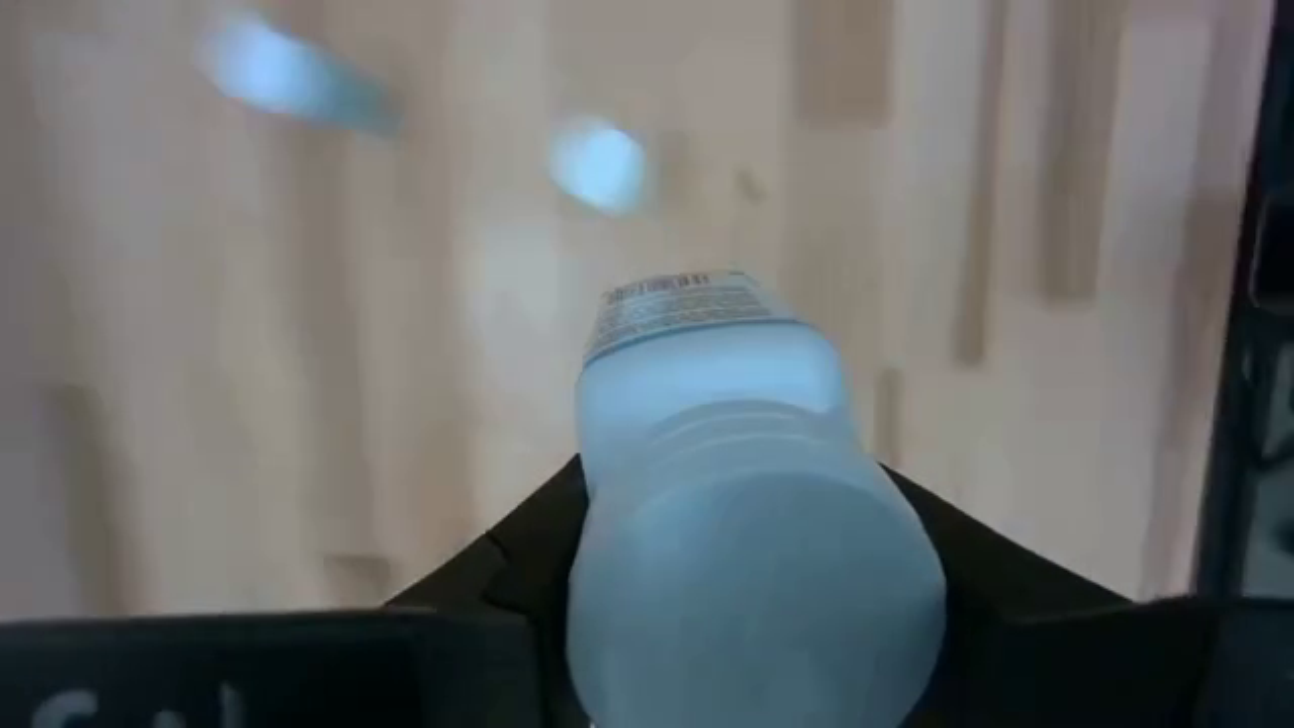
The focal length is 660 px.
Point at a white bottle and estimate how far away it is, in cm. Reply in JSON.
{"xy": [757, 613], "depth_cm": 6.7}
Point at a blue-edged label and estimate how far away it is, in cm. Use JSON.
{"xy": [668, 304], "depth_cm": 11.3}
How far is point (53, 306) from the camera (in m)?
0.299
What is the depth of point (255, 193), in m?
0.283
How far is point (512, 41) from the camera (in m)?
0.265
